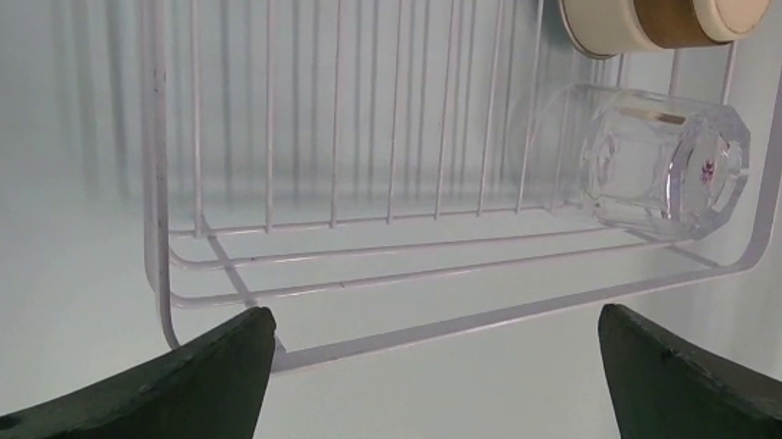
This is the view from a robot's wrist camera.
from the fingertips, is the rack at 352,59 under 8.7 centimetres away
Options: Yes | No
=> No
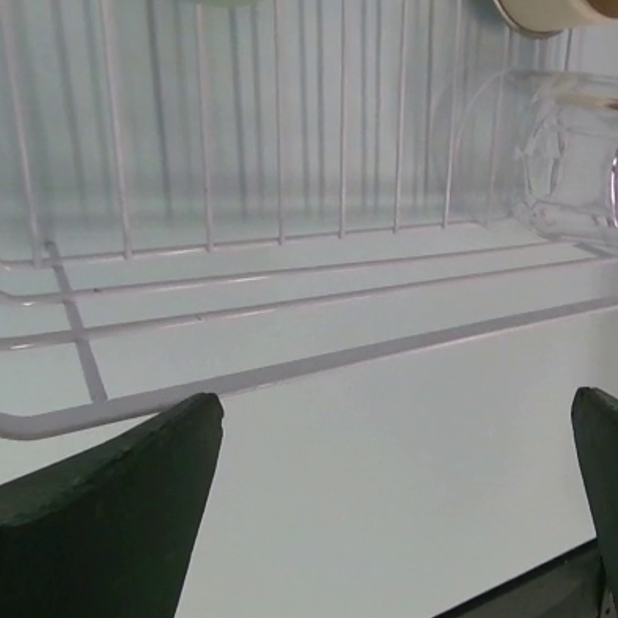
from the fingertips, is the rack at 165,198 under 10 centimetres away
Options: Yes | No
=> No
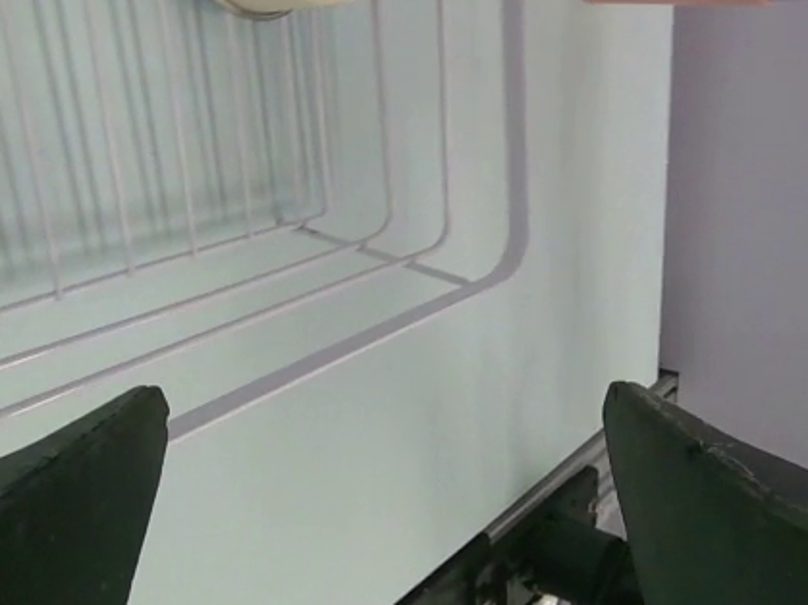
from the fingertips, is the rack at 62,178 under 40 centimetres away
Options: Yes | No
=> Yes
